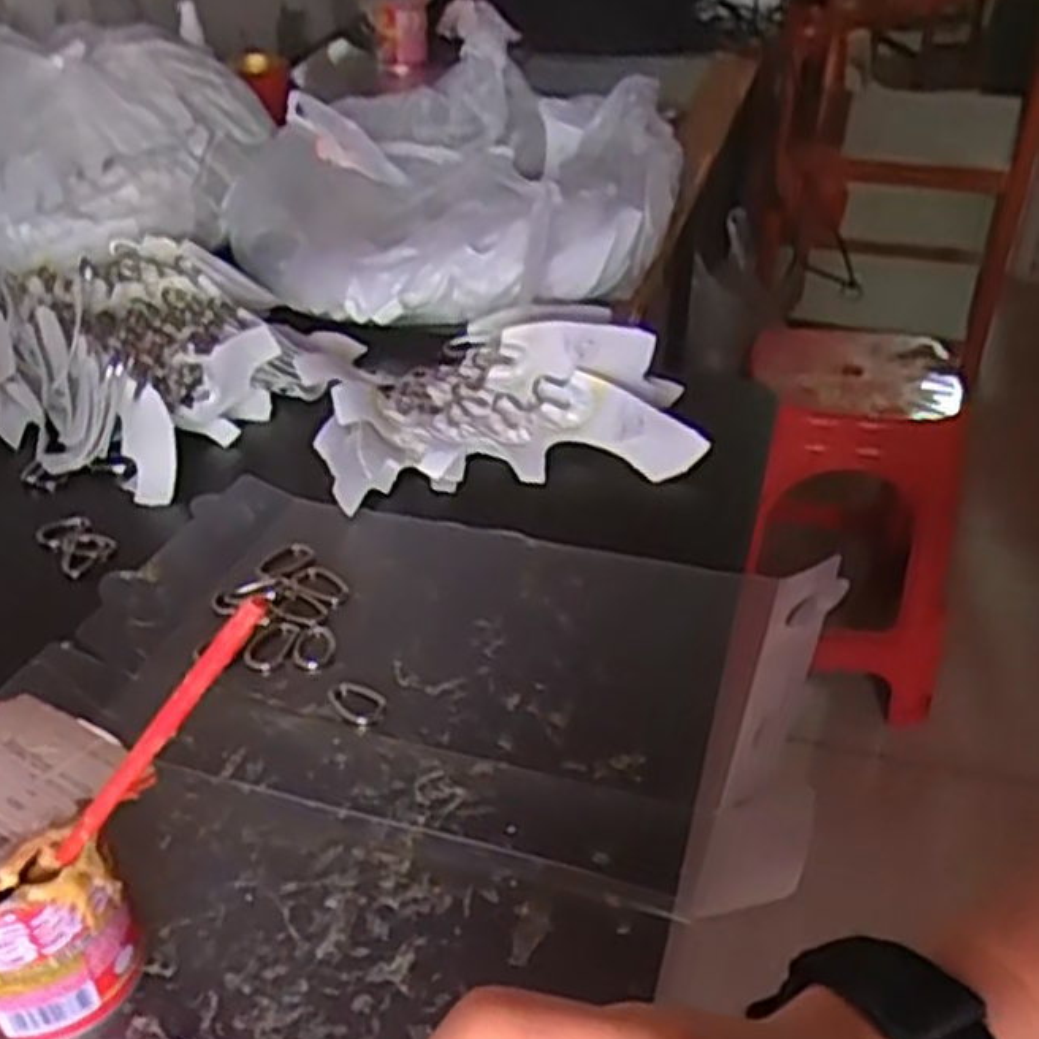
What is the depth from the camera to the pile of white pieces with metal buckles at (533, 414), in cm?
66.1
